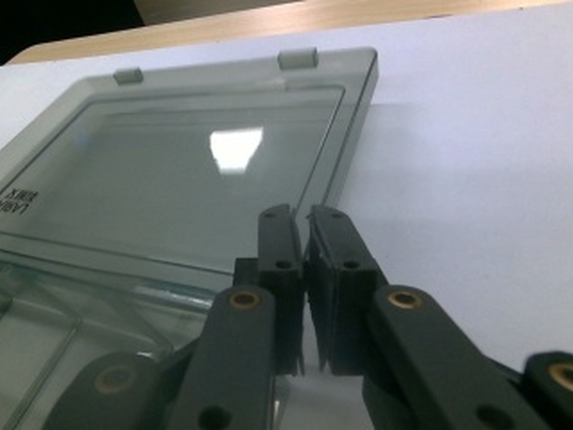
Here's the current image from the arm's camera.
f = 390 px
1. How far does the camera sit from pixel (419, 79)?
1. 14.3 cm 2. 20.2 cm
2.
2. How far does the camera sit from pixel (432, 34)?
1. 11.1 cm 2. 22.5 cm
2.
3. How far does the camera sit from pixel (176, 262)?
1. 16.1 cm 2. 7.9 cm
1.
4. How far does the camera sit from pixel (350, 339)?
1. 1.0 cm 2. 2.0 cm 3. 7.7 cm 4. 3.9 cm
3.
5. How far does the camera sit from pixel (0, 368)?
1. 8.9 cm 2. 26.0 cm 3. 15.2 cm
3.
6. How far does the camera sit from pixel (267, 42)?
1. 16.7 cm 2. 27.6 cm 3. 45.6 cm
2.
